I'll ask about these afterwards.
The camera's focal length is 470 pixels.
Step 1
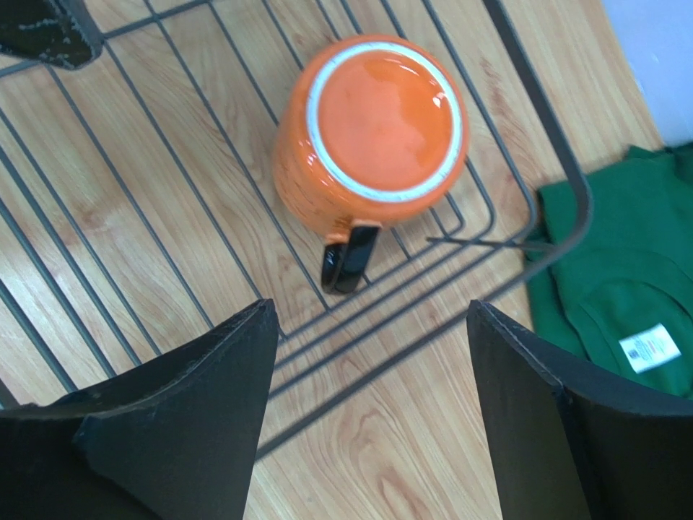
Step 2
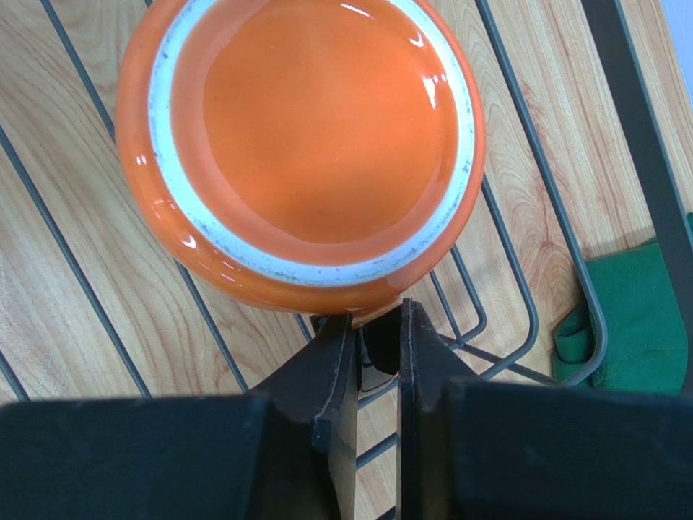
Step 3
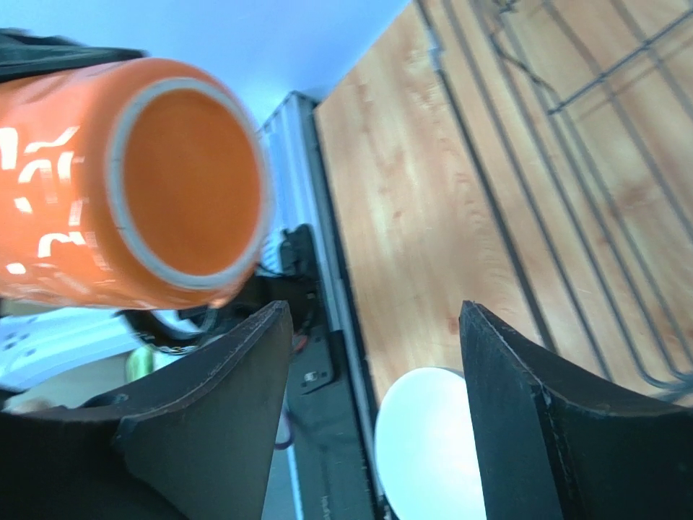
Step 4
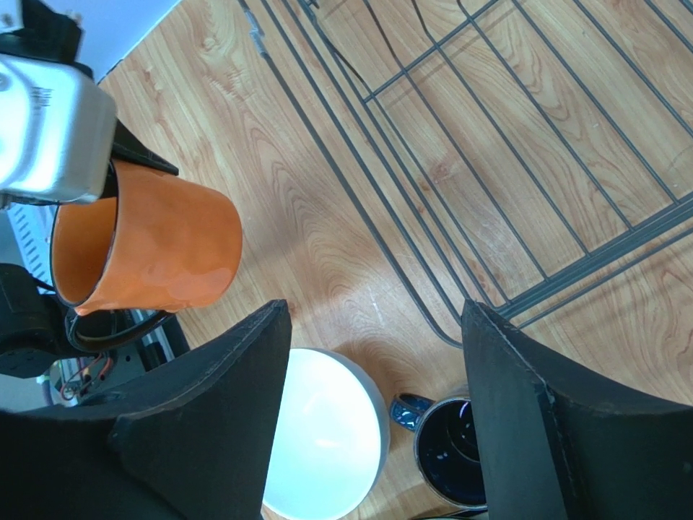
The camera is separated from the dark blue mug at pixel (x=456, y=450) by 29.1 cm.
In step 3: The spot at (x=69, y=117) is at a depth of 13.3 cm.
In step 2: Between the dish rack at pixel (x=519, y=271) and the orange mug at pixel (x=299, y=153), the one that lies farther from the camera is the dish rack.
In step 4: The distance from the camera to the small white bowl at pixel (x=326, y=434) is 38.5 cm.
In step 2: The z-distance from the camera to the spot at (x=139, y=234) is 18.7 cm.
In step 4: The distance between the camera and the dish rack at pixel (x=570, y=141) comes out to 32.2 cm.
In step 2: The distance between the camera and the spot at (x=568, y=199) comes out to 25.8 cm.
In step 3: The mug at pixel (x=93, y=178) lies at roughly 12.9 cm from the camera.
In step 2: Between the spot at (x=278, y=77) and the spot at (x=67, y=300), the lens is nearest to the spot at (x=278, y=77).
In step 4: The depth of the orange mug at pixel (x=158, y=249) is 26.3 cm.
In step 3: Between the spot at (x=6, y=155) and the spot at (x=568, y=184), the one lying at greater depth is the spot at (x=568, y=184).
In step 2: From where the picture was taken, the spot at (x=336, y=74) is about 10.5 cm away.
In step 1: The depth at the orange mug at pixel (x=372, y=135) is 20.1 cm.
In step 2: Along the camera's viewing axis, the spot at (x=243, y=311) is 19.9 cm out.
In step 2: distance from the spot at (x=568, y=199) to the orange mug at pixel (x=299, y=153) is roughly 20.8 cm
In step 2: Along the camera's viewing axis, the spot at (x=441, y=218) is 10.9 cm out.
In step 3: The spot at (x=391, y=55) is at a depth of 51.1 cm.
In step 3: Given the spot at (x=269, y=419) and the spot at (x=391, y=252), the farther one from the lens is the spot at (x=391, y=252).
